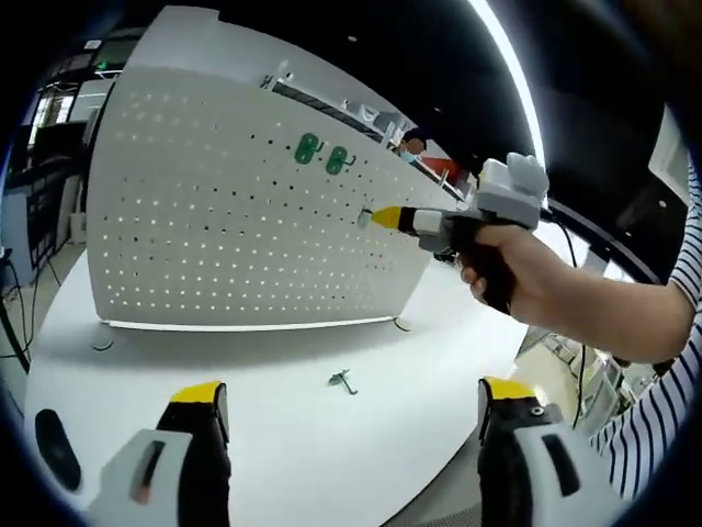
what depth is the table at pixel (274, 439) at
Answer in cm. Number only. 22.2
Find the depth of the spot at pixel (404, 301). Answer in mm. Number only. 630
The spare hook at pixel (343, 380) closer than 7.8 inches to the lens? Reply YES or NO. NO
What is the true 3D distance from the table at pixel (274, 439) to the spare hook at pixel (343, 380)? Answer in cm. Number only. 16.1
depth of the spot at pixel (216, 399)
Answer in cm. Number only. 7.7
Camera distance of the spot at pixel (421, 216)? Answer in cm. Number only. 21.1
